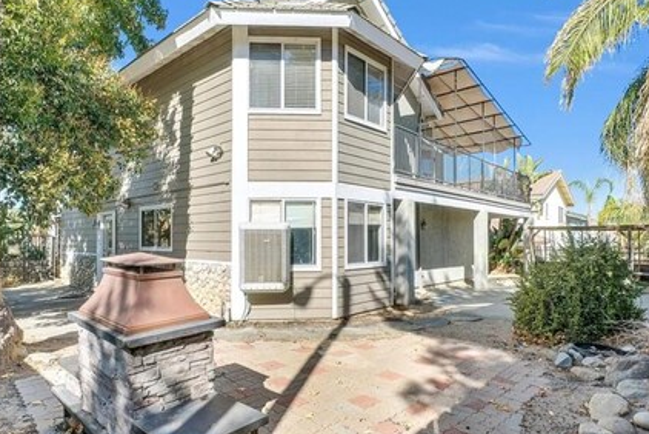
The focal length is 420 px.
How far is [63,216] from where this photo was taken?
49.8 feet

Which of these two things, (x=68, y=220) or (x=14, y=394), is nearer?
(x=14, y=394)

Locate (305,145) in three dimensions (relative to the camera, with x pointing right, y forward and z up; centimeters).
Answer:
(-37, 826, 139)

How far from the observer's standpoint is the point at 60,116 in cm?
773

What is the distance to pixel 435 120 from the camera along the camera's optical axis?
15.6 meters

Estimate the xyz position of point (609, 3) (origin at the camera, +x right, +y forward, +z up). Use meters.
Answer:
(4.86, 7.15, 3.61)

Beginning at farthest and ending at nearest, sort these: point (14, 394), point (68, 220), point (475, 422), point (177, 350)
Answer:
point (68, 220) > point (14, 394) > point (475, 422) > point (177, 350)

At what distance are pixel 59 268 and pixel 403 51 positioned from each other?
1482cm

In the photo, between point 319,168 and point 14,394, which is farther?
point 319,168

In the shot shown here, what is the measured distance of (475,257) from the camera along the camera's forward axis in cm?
1373

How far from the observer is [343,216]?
8.35 metres

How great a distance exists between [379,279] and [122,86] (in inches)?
267

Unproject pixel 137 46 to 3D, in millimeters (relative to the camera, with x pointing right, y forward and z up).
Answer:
(-5580, 12809, 5061)

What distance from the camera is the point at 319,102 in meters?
8.36

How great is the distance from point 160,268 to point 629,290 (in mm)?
6712

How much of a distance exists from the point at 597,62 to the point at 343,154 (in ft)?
15.9

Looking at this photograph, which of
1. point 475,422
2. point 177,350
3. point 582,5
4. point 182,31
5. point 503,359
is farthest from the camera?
point 182,31

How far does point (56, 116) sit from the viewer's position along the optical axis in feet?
25.1

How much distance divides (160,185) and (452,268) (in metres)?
10.4

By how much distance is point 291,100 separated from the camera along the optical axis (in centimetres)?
838

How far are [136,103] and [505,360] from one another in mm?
8373

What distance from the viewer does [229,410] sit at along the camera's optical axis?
2.66 m

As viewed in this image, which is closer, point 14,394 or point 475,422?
point 475,422
